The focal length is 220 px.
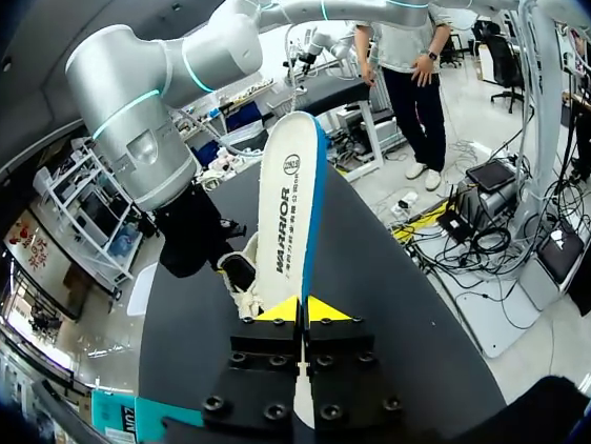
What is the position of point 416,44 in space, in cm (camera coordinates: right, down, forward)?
(64.6, -96.0, 77.6)

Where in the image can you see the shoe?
(242, 277)

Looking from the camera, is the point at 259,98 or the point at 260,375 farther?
the point at 259,98

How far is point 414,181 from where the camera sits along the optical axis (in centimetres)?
147.0

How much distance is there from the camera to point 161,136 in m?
0.199

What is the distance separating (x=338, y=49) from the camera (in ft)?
3.660

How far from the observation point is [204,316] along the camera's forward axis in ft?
1.427

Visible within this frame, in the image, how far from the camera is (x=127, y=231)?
2.645m

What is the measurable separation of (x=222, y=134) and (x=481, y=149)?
421.9 cm

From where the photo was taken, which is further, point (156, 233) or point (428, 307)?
point (156, 233)

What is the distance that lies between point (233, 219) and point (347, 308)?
450mm

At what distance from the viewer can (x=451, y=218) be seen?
1.002 m

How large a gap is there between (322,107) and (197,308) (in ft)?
4.282

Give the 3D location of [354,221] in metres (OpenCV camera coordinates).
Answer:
(0.119, -0.001, 0.436)

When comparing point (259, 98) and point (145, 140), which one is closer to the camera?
point (145, 140)

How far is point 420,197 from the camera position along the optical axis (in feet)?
4.459

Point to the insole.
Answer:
(286, 213)

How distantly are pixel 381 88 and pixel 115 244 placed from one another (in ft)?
12.237

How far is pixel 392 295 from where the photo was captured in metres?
0.300
